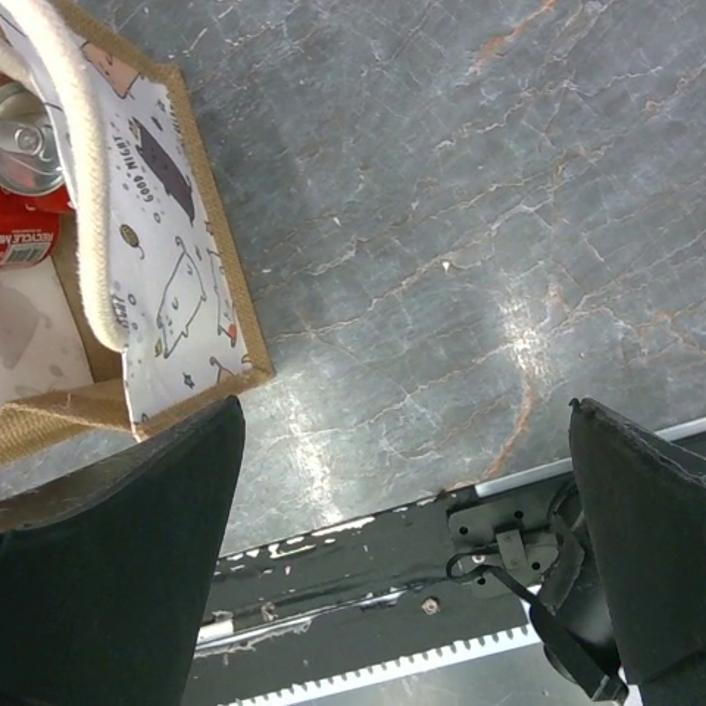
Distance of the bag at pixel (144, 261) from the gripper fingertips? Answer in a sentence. The bag at pixel (144, 261) sits 7.5 in from the gripper's fingertips.
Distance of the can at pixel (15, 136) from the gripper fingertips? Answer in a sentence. The can at pixel (15, 136) sits 10.3 in from the gripper's fingertips.
